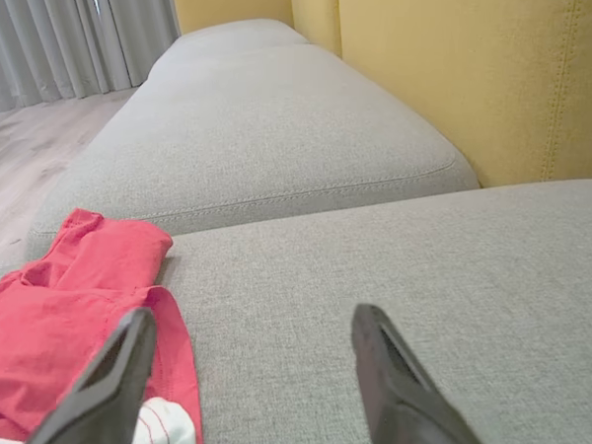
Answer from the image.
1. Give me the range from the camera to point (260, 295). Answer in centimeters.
28.8 centimeters
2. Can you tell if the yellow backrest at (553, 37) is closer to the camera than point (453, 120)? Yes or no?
yes
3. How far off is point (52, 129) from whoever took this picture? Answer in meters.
2.583 meters
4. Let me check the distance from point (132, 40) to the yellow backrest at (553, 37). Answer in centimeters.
330.4 centimeters
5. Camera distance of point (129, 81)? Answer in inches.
134.9 inches
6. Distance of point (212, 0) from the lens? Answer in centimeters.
253.8 centimeters
